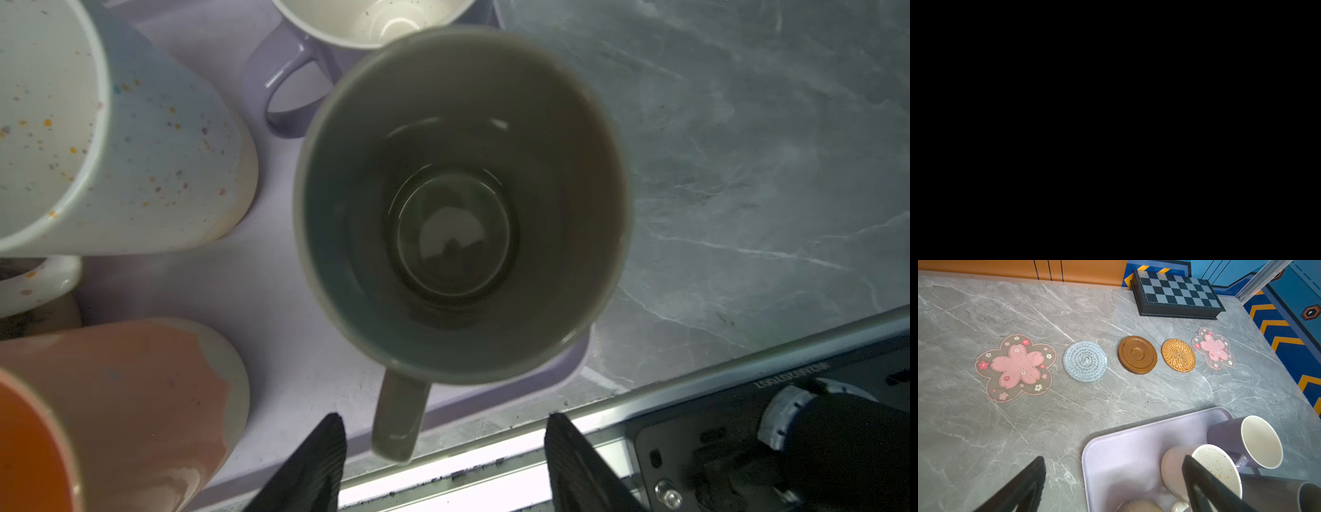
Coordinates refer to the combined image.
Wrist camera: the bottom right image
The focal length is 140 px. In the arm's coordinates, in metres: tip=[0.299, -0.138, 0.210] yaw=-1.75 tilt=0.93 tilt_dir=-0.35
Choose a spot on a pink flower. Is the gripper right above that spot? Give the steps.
Pink flower: pixel (1016, 366)
Where the gripper would land: (1090, 459)
Gap right in the image ≈ -0.169 m
Gap up in the image ≈ 0.171 m
Image right, in the arm's axes = (cos(yaw), sin(yaw)) = (cos(-1.75), sin(-1.75)) = (-0.178, -0.984)
Image up, in the arm's axes = (-sin(yaw), cos(yaw)) = (0.984, -0.178)
Move = gap right × image right + gap up × image up = -0.169 × (-0.178, -0.984) + 0.171 × (0.984, -0.178) = (0.198, 0.136) m
Goal = tip + move = (0.299, -0.138) + (0.198, 0.136) = (0.497, -0.002) m
Length of the move = √(0.198² + 0.136²) = 0.240 m
Lined up (within 0.02 m)? 0.240 ≥ 0.02, so no
